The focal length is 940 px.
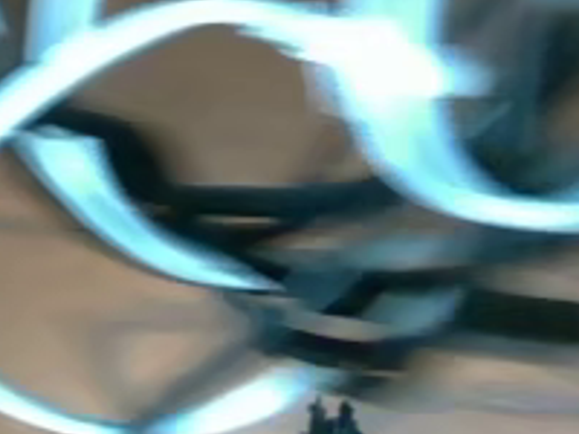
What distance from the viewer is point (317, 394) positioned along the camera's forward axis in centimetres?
32.4

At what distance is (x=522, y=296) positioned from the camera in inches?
12.29

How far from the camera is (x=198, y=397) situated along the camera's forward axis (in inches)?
13.24

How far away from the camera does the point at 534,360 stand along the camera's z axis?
306 mm

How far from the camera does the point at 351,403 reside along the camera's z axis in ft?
1.048

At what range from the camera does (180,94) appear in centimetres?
37.1

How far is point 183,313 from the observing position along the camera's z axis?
34.6cm

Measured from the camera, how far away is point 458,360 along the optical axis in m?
0.313

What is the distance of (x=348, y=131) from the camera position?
0.343 metres
